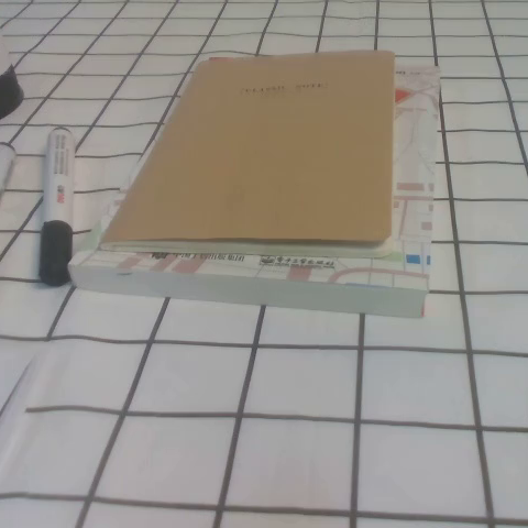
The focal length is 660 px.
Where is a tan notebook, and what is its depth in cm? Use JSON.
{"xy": [268, 162], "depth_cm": 36.8}
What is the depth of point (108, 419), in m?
0.27
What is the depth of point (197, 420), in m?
0.27
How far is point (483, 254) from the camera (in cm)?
34.2
